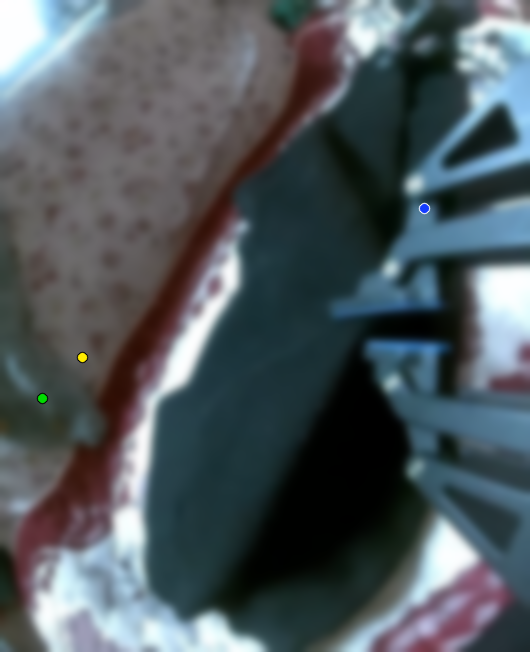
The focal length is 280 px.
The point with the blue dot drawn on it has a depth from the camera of 68mm.
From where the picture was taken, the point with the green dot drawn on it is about 274mm away.
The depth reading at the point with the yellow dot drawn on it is 335mm.
